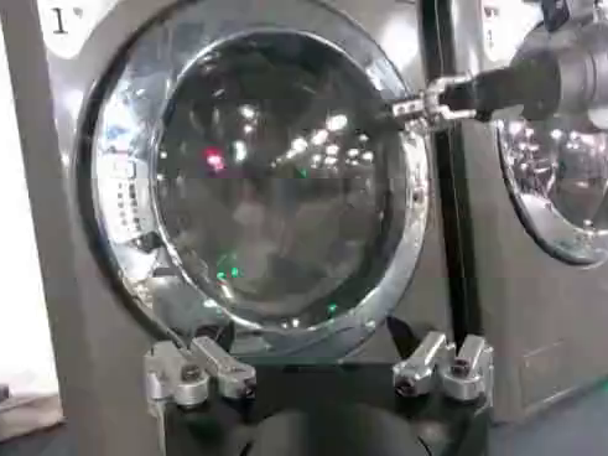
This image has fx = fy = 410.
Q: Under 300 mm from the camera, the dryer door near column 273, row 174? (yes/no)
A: No
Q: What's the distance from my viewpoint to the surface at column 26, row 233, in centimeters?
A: I'd estimate 102.2 cm.
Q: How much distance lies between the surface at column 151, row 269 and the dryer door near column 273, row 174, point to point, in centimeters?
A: Approximately 24.3 cm.
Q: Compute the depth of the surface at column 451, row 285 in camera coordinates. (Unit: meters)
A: About 0.779 m from the camera.
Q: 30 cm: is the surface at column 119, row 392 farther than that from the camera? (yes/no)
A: Yes
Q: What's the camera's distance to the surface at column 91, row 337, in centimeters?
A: Roughly 49.0 cm from the viewpoint.
